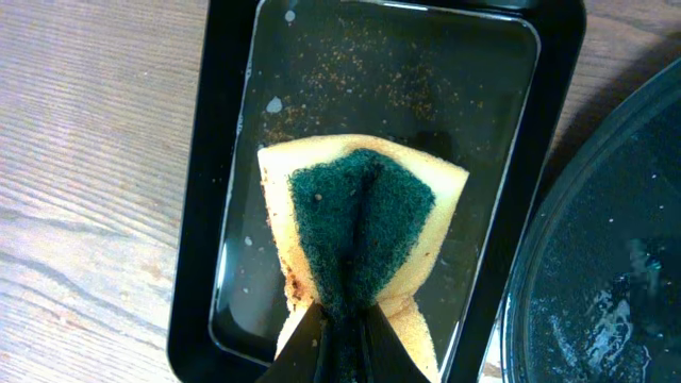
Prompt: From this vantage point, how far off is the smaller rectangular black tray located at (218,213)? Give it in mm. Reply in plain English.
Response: The camera sees the smaller rectangular black tray located at (218,213) at a depth of 242 millimetres.

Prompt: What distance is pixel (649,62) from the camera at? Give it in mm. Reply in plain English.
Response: In this image, the depth of pixel (649,62) is roughly 180 millimetres.

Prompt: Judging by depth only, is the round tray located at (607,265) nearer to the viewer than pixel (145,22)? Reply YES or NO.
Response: YES.

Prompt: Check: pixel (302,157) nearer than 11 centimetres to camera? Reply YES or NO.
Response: YES.

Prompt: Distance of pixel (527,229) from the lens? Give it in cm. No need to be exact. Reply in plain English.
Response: In camera coordinates, pixel (527,229) has a depth of 19 centimetres.

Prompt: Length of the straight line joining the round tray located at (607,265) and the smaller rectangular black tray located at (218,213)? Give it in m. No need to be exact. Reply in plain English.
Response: The round tray located at (607,265) and the smaller rectangular black tray located at (218,213) sit about 0.24 metres from each other.

